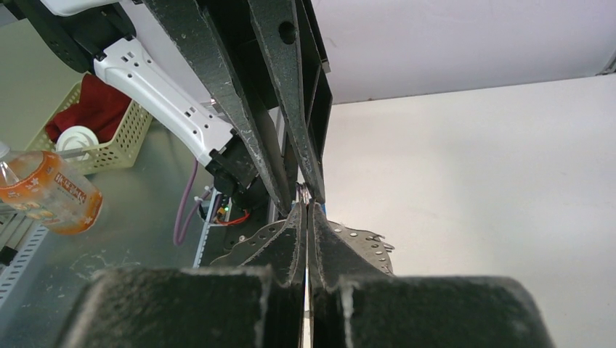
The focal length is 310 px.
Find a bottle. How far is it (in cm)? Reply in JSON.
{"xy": [46, 190], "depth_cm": 50.5}
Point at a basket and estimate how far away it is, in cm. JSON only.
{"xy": [114, 154], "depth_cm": 64.9}
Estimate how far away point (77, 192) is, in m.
0.56
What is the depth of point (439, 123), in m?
0.62
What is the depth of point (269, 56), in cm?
13.7
